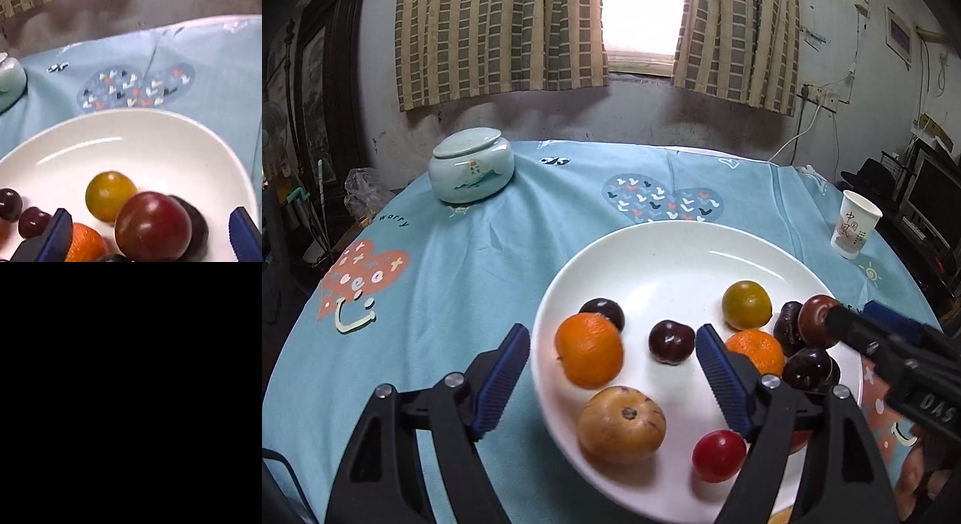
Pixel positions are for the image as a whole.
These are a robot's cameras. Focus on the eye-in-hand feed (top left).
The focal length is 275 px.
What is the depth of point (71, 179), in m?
0.26
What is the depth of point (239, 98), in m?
0.28
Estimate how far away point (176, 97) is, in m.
0.32
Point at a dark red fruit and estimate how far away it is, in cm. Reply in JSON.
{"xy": [153, 227], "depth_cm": 13.4}
